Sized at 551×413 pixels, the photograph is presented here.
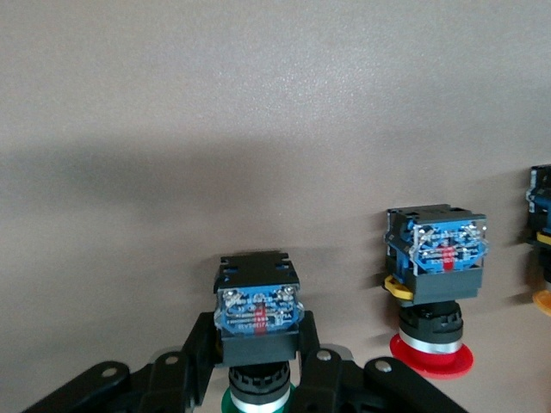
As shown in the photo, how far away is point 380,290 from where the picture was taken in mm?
177

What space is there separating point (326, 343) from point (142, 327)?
0.314ft

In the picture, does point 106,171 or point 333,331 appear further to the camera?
point 333,331

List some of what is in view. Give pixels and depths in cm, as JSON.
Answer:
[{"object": "red-capped push button", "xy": [435, 285], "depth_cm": 14.6}]

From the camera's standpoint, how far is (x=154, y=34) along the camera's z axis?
136 millimetres

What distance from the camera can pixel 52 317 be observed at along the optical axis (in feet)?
0.525

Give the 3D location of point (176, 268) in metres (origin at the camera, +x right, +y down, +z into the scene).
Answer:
(-0.049, 0.029, 0.161)

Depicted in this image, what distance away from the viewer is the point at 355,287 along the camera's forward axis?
0.573 ft

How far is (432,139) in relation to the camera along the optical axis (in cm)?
16.0

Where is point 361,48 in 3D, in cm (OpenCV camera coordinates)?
(3.7, -7.0, 14.6)

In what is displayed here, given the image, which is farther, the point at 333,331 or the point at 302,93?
the point at 333,331

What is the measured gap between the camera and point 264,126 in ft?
0.491

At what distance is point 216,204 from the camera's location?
156 millimetres

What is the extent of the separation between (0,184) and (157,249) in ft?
0.235

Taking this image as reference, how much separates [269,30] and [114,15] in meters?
0.063

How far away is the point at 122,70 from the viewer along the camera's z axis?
0.138 metres

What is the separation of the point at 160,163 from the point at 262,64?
0.063 metres
